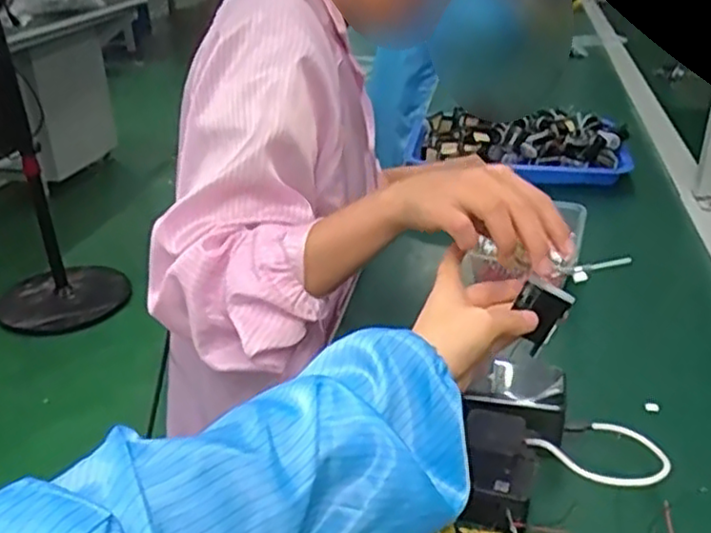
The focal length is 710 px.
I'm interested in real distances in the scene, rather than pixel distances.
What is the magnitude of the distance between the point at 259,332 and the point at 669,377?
1.207 feet

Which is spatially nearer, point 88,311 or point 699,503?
point 699,503

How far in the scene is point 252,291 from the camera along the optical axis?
0.577m

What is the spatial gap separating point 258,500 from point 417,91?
205.8cm

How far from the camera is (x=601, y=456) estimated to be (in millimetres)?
528

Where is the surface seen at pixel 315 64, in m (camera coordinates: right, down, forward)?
(-0.036, -0.182, 0.637)

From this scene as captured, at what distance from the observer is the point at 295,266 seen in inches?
23.14

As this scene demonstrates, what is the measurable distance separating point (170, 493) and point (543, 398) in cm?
31.7

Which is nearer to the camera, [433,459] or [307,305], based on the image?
[433,459]

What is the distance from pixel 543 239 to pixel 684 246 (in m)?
0.497

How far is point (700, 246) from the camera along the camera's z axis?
872 millimetres

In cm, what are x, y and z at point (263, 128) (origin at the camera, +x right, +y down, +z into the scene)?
(-7.9, -11.8, 60.3)

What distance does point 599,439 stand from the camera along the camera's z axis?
0.537 metres

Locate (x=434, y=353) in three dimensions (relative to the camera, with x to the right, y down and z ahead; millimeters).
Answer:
(46, 51, 410)

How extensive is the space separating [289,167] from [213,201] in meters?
0.074

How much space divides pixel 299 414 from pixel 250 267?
24.1 centimetres

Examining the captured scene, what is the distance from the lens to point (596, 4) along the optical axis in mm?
2593

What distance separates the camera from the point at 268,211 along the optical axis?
25.44 inches

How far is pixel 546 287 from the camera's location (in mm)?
486

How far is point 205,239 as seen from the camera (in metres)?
0.620

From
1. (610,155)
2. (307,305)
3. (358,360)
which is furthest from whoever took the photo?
(610,155)

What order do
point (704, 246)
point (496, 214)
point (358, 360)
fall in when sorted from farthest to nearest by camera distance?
point (704, 246) → point (496, 214) → point (358, 360)

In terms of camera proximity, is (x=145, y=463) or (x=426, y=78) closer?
(x=145, y=463)
